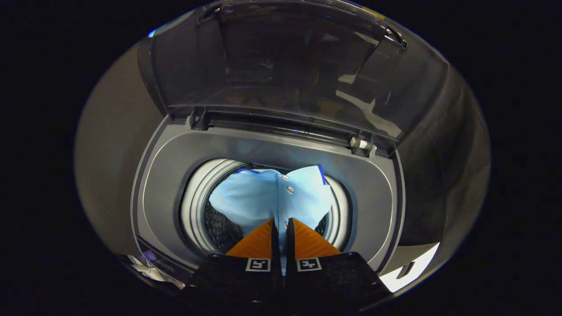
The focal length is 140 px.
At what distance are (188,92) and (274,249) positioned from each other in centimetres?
22.8

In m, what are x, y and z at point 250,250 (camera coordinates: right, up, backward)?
(-0.024, -0.072, -0.084)

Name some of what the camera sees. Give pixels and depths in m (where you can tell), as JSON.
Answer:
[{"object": "pale blue buttoned shirt", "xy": [268, 198]}, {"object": "grey top-loading washing machine", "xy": [175, 158], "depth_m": 0.174}, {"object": "ribbed white drum", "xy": [195, 206], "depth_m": 0.178}]

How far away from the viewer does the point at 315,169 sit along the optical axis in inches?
7.60

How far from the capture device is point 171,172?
169 mm

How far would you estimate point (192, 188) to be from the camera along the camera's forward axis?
0.19 metres

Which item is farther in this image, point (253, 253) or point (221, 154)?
point (221, 154)

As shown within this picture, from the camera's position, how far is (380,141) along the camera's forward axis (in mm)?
173

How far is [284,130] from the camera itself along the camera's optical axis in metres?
0.19

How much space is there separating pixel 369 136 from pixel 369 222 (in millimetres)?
140

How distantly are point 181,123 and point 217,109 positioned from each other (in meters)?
0.07

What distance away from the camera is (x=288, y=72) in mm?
119

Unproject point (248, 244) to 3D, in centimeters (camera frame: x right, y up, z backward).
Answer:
(-2.7, -7.2, -9.3)

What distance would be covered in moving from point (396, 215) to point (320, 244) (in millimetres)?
136

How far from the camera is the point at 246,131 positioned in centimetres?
17.7

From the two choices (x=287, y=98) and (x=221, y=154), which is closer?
(x=287, y=98)

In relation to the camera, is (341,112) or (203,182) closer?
(341,112)

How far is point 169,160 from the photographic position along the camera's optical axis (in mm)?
165
